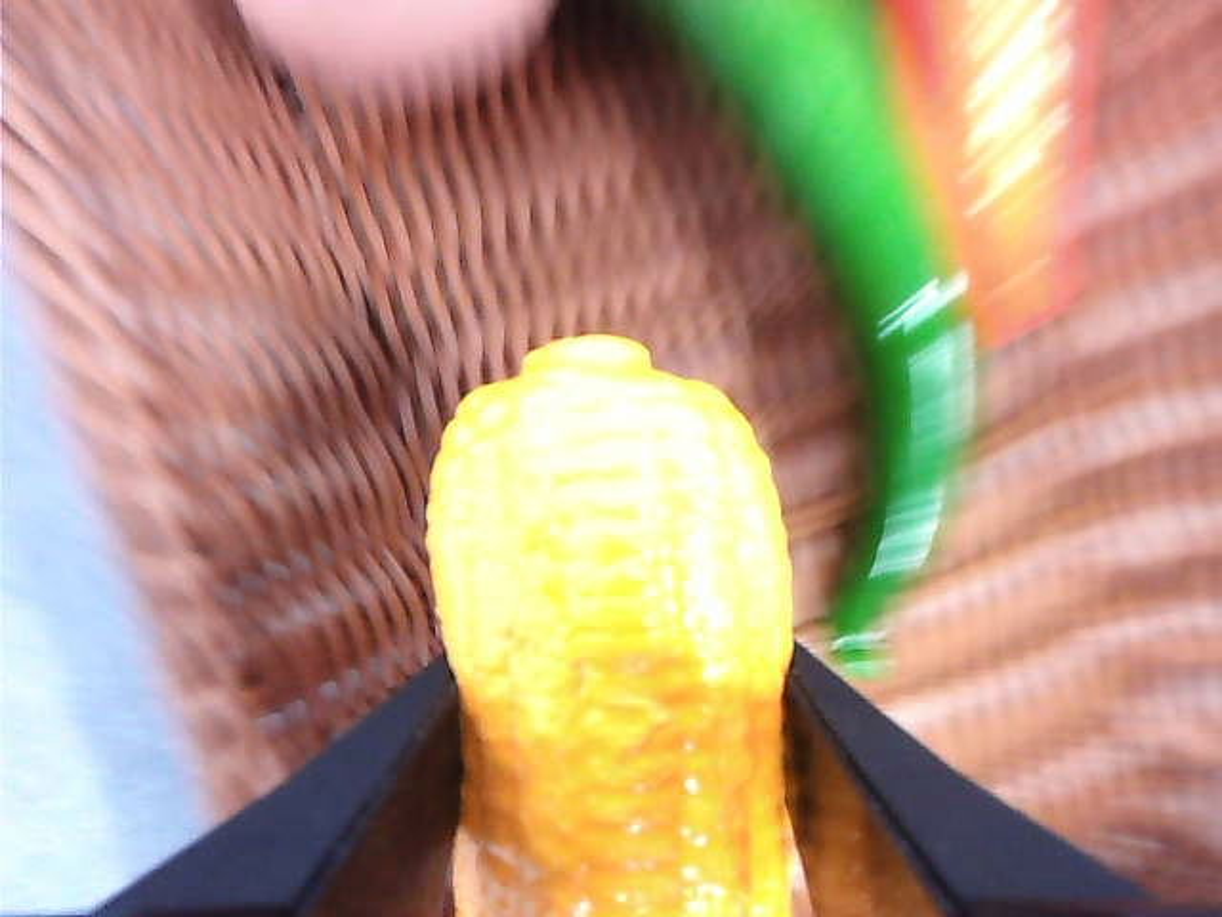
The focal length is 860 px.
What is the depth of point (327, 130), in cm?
17.1
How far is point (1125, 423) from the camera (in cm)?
16.4
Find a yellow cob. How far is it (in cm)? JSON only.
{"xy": [606, 633], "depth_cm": 9.2}
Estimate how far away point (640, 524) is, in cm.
9.3
